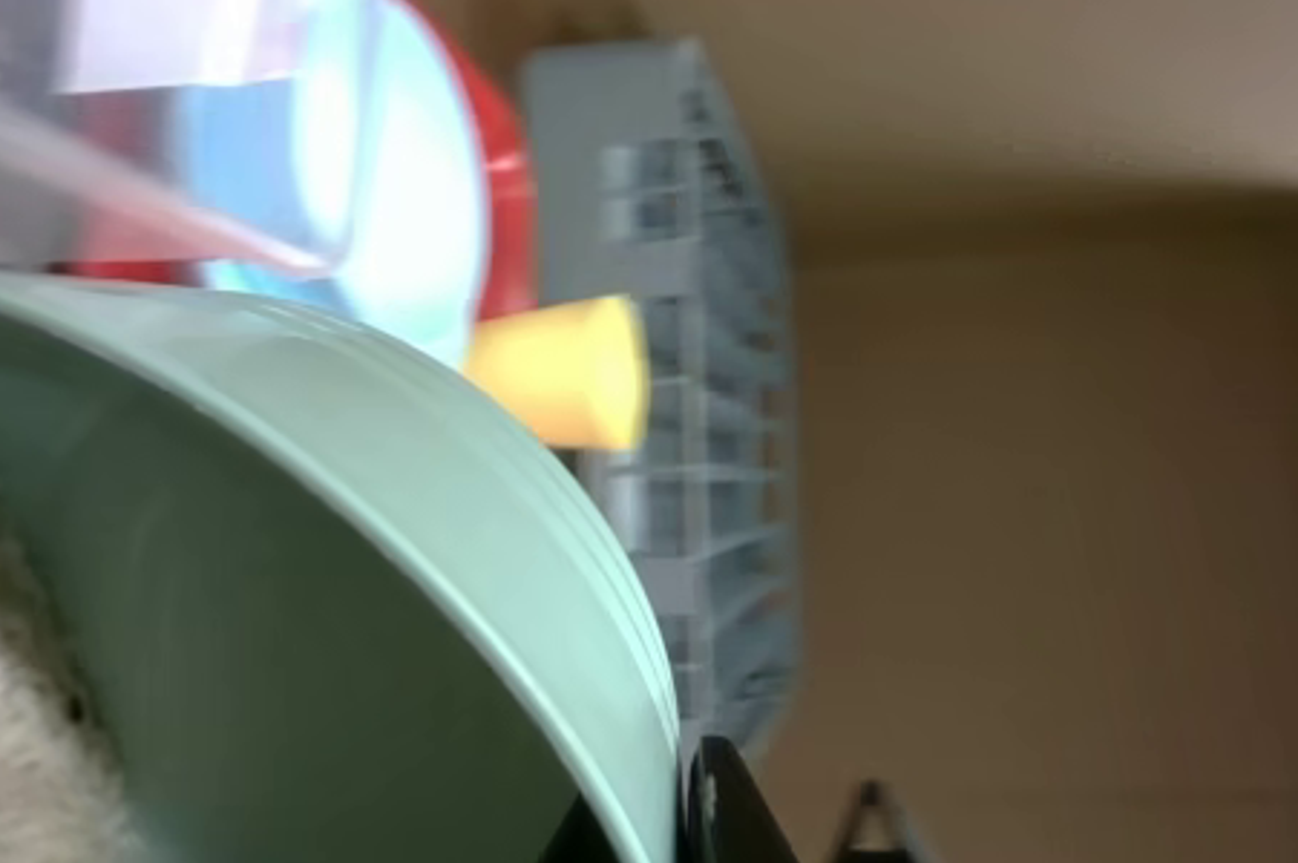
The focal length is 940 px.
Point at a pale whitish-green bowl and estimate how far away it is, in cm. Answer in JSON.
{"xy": [335, 565], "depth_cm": 10.7}
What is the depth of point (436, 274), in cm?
38.3
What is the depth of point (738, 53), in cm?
67.6
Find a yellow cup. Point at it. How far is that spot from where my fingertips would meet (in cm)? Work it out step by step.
Where the fingertips would meet: pixel (667, 782), depth ≈ 9.5 cm
Yellow cup: pixel (556, 358), depth ≈ 42.0 cm
Ahead = object depth - fingertip depth = 42.0 - 9.5 = 32.5 cm
Right of the fingertips ≈ -5.3 cm
Down from the fingertips ≈ -7.6 cm
Total distance = √(ahead² + right² + down²) = √(32.5² + (-5.3)² + (-7.6)²) = 33.8 cm
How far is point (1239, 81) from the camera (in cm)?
73.0
